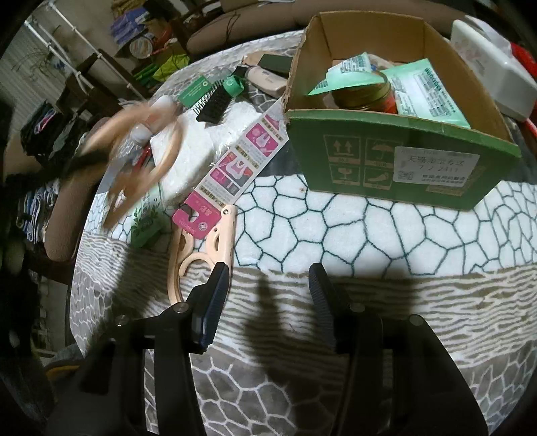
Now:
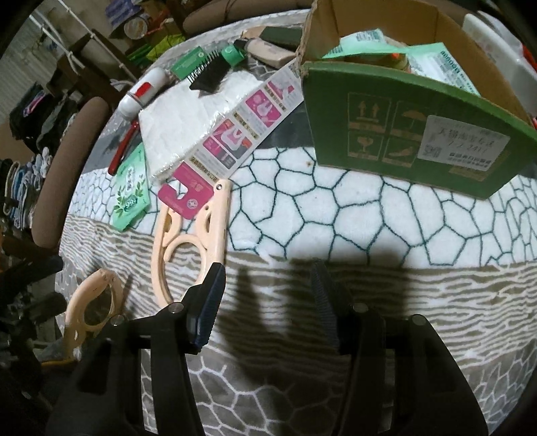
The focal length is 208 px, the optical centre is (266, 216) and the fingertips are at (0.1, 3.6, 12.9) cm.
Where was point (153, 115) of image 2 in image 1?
[164, 143]
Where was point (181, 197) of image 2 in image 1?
[193, 220]
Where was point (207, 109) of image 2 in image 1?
[213, 140]
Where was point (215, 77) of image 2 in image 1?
[219, 109]
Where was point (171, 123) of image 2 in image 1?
[181, 152]
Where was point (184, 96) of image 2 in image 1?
[192, 126]
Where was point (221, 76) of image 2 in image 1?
[224, 107]
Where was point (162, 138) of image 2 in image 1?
[173, 166]
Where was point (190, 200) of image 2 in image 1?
[201, 223]
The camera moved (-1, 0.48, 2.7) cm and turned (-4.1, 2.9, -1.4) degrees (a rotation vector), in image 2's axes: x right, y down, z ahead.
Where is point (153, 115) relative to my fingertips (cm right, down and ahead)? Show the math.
In image 1: (164, 143)
Lens distortion: too large to triangulate
Depth by eye ≈ 23.5 cm
Right of the camera ≈ -15.9 cm
Down from the camera ≈ -14.2 cm
From the fingertips = (right, down, depth) - fingertips = (-15.9, -14.2, 23.5) - (0.1, 3.6, 12.9) = (-16.0, -17.8, 10.6) cm
If I closed now, would that point be between the fingertips? no
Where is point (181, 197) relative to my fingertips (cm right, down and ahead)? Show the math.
In image 1: (193, 220)
Lens distortion: small
With the camera's turn undone = (193, 220) rotated by (4.1, -2.9, 1.4) degrees = (181, 203)
Disparity in y = 203 - 197 = 6 px, too small to triangulate
Depth by eye ≈ 16.1 cm
Right of the camera ≈ -7.0 cm
Down from the camera ≈ -1.6 cm
From the fingertips = (right, down, depth) - fingertips = (-7.0, -1.6, 16.1) - (0.1, 3.6, 12.9) = (-7.1, -5.2, 3.2) cm
If I closed now, would that point be between the fingertips? no
